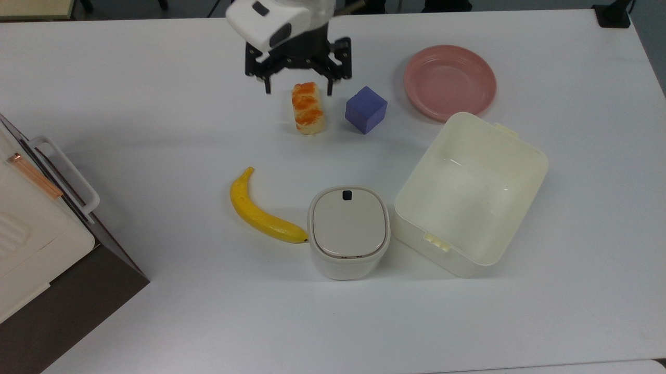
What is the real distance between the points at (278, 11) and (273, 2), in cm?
1.3
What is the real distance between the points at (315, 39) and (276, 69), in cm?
9.4
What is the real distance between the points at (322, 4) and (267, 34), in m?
0.071
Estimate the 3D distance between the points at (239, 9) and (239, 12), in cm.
0.5
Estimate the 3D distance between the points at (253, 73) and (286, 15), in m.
0.169
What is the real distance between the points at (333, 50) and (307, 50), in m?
0.058
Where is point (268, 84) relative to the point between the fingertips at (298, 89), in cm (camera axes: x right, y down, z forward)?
-4.3, -0.2, -2.7
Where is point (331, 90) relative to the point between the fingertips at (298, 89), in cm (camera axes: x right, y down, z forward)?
5.1, 0.3, -1.0
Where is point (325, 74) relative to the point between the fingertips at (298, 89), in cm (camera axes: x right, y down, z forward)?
4.3, -1.1, -5.1
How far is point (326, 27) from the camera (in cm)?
57.6
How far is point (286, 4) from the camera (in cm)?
50.6
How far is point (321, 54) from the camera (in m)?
0.626
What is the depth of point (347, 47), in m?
0.625
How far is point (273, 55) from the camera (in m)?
0.627
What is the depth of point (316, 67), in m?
0.641
